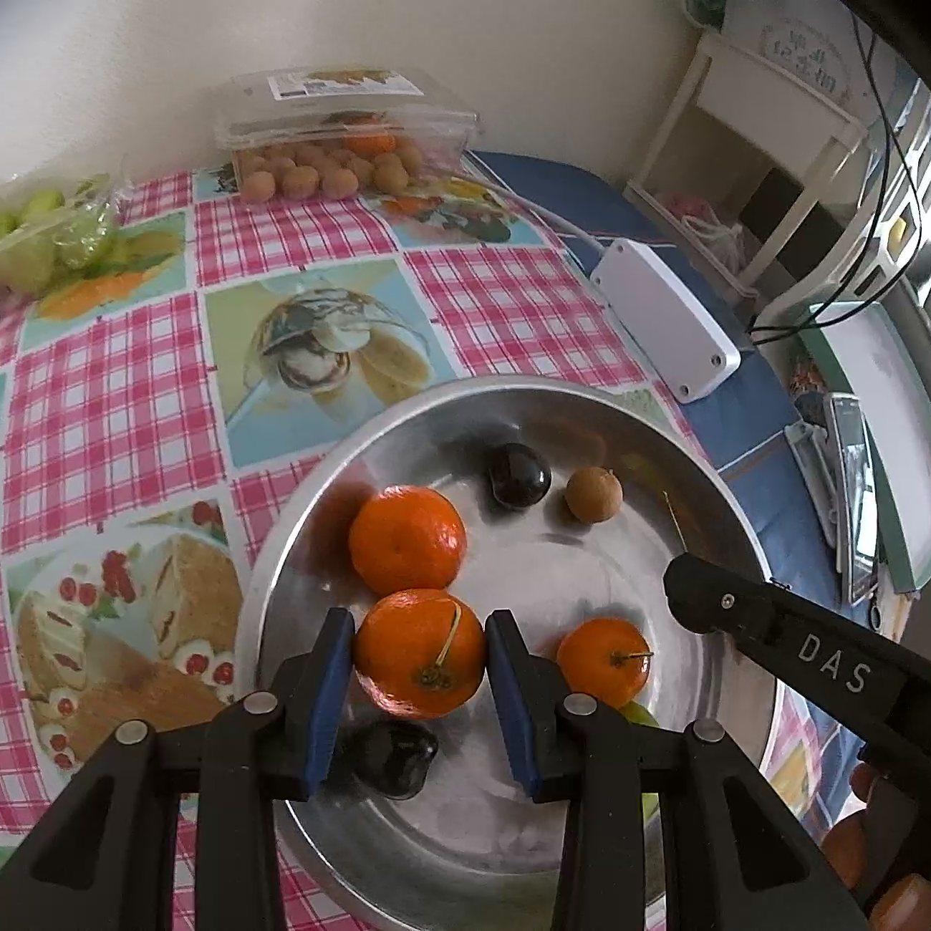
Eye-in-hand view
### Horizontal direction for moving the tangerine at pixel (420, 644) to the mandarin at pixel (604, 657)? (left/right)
right

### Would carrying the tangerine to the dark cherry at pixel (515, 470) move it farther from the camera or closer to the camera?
farther

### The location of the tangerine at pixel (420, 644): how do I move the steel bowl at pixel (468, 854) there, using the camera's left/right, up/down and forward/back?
left: 1.9cm, up: 9.7cm and back: 2.0cm

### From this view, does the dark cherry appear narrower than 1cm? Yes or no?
no

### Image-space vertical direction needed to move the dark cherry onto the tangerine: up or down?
down

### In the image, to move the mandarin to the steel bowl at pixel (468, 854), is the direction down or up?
down

